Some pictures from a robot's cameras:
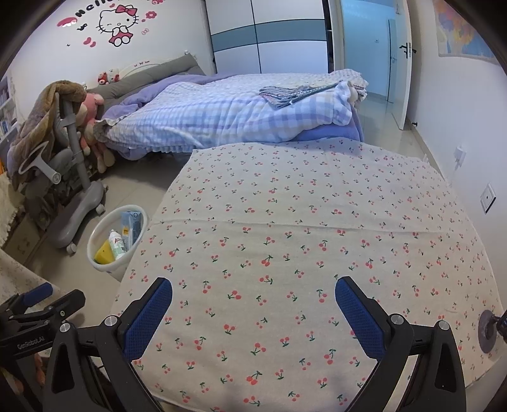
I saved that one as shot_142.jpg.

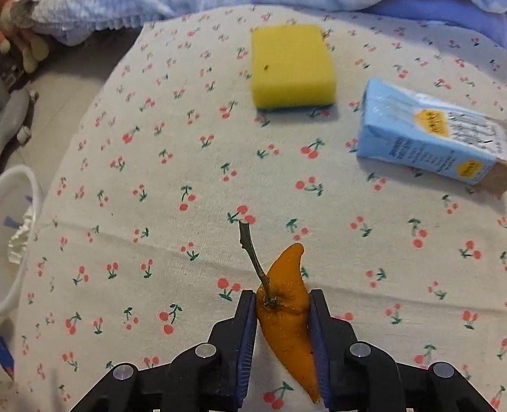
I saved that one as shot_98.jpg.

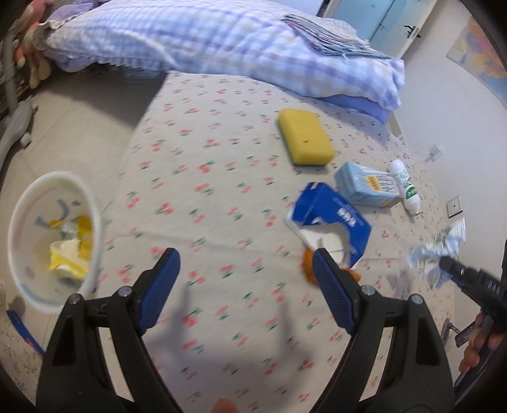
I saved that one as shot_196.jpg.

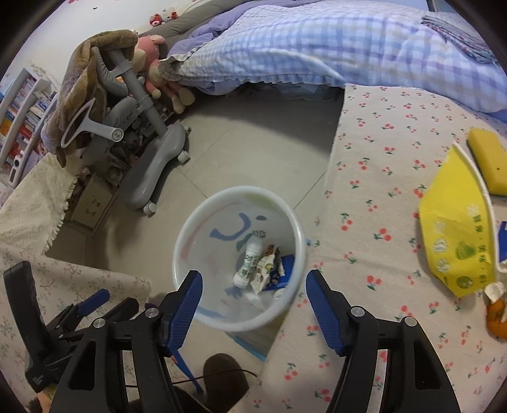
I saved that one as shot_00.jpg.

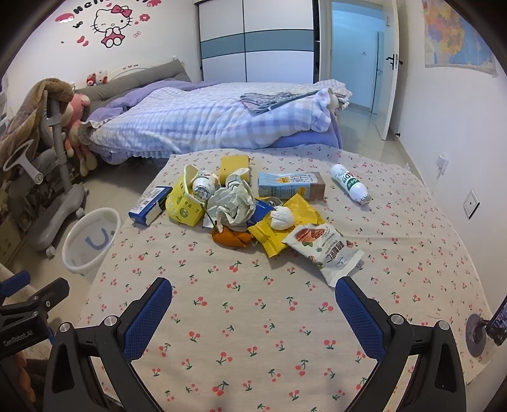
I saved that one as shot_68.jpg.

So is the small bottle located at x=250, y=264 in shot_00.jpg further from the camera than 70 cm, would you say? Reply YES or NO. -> NO
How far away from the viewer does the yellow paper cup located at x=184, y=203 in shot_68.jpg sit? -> about 28.7 cm
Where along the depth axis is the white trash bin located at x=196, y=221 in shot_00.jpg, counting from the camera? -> about 28.3 cm
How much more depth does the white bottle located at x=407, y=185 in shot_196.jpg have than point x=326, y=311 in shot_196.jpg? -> about 10.1 cm
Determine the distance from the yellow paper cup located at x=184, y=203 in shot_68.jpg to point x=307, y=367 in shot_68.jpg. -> about 27.5 cm
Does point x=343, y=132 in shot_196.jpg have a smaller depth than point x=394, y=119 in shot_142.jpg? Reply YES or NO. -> YES
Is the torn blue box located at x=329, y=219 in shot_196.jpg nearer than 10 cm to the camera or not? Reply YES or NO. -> NO
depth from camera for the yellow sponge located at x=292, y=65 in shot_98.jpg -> about 17.8 cm
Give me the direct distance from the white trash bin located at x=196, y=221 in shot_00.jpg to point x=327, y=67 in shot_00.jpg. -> about 45.6 cm
